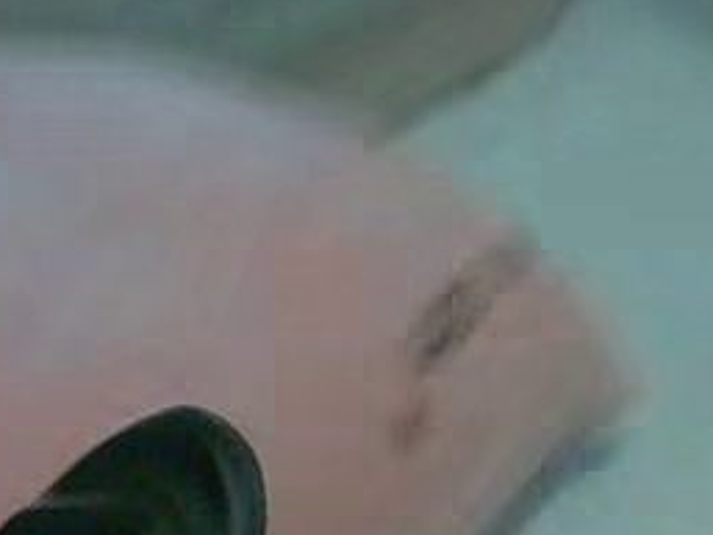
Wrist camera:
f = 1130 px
- the surface at [470, 519] range from camera: 29.2 cm
- the surface at [656, 458] depth from viewpoint: 42.9 cm
- depth reading for the surface at [362, 350]: 28.6 cm
- farther from viewpoint the surface at [209, 497] vs the surface at [489, 469]: the surface at [489, 469]
